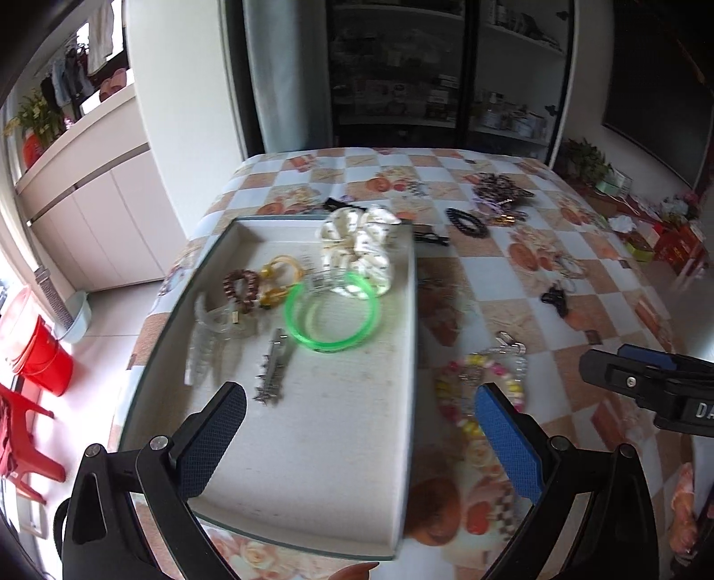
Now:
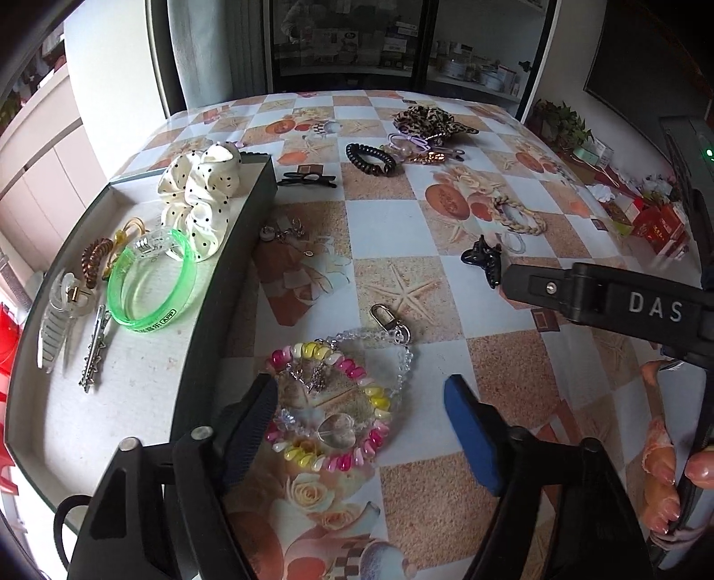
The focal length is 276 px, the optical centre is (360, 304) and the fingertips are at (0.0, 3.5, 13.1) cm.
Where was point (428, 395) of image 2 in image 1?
[537, 385]
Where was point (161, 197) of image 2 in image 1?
[321, 242]
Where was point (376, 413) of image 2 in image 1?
[514, 394]
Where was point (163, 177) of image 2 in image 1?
[320, 225]
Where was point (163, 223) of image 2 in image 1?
[328, 265]
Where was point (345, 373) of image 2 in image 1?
[495, 372]
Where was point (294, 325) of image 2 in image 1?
[452, 346]
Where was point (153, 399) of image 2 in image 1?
[352, 406]
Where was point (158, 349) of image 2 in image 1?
[348, 365]
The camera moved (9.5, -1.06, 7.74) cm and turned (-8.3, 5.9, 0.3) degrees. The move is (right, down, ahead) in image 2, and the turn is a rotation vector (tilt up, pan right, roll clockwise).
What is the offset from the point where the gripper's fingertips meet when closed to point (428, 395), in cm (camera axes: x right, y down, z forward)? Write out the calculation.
Same point in image 1: (537, 385)
Lens distortion: too large to triangulate
Depth by eye ≈ 14.3 cm
Right of the camera ≈ 3.7 cm
Down from the camera ≈ 5.0 cm
Offset = (right, down, depth) - fingertips = (3.7, 5.0, 14.3) - (0.0, 3.5, 13.1) = (3.7, 1.5, 1.2) cm
Between the fingers? maybe
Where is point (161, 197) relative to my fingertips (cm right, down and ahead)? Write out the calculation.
Same point in image 1: (321, 242)
Lens distortion: too large to triangulate
Depth by eye ≈ 16.3 cm
Right of the camera ≈ -15.6 cm
Down from the camera ≈ -8.5 cm
Offset = (right, down, depth) - fingertips = (-15.6, -8.5, 16.3) - (0.0, 3.5, 13.1) = (-15.6, -12.0, 3.2) cm
Between the fingers? no
